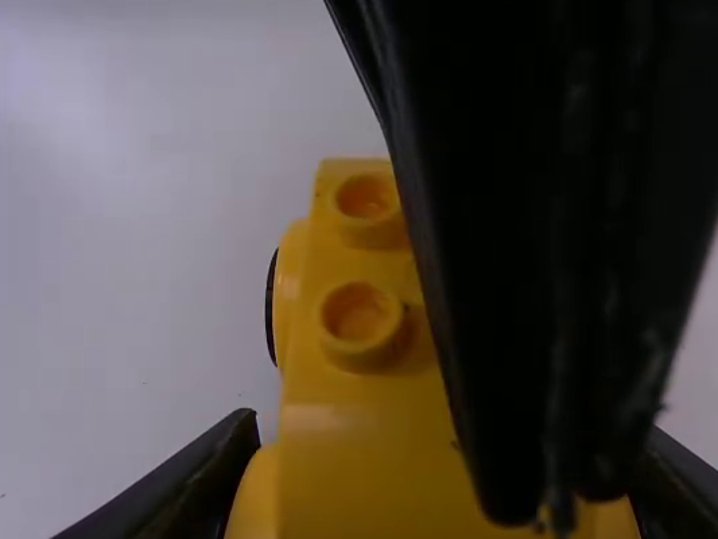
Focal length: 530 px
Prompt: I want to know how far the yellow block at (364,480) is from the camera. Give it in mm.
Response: 60

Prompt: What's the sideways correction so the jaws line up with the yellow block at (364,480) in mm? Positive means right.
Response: -8

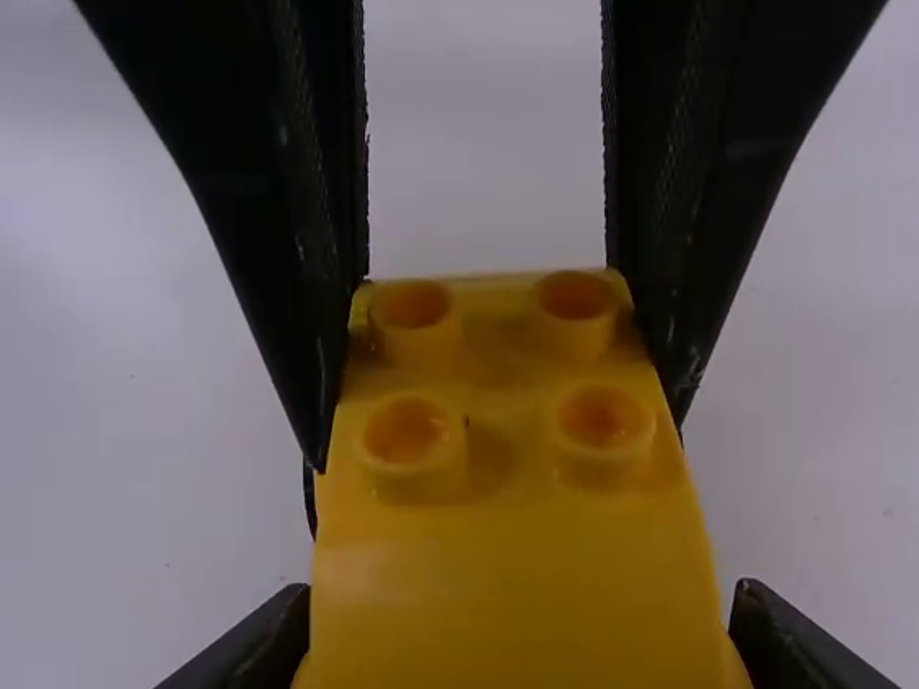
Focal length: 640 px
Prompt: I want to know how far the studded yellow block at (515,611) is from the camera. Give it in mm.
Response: 54

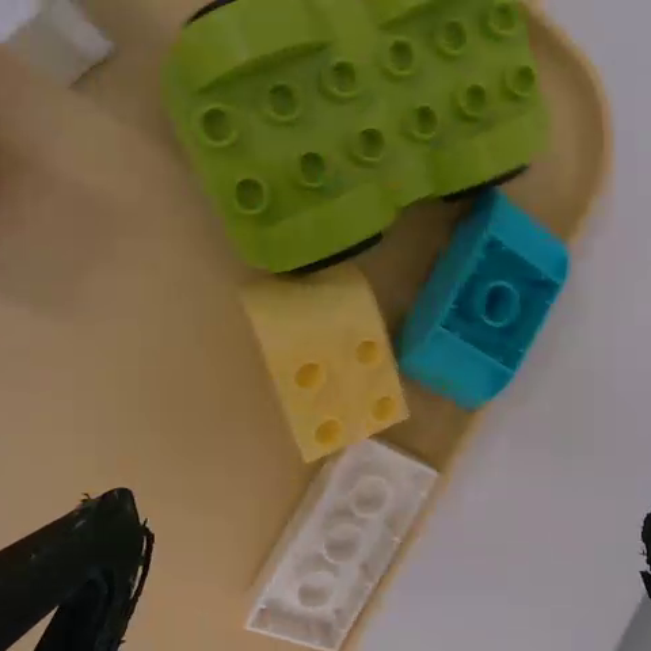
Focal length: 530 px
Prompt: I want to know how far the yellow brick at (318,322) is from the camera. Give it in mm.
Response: 137

